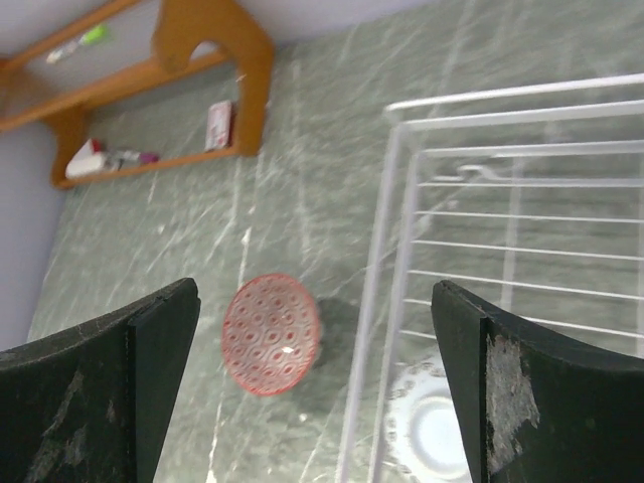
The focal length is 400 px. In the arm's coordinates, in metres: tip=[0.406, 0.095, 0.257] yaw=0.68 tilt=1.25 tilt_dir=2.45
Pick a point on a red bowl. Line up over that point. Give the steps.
Red bowl: at (272, 322)
Going straight down, the gripper lands at: (466, 330)
Gap right in the image: about -0.182 m
Gap up in the image: about 0.011 m
Image right, in the arm's axes = (cos(yaw), sin(yaw)) = (cos(0.68), sin(0.68)) = (0.778, 0.629)
Image up, in the arm's axes = (-sin(yaw), cos(yaw)) = (-0.629, 0.778)
Move = gap right * image right + gap up * image up = -0.182 * (0.778, 0.629) + 0.011 * (-0.629, 0.778) = (-0.149, -0.106) m
Target = tip + move = (0.406, 0.095) + (-0.149, -0.106) = (0.257, -0.011) m
Distance to move = sqrt((-0.149)^2 + (-0.106)^2) = 0.183 m
Already lined up (within 0.02 m)? 0.183 >= 0.02, so no
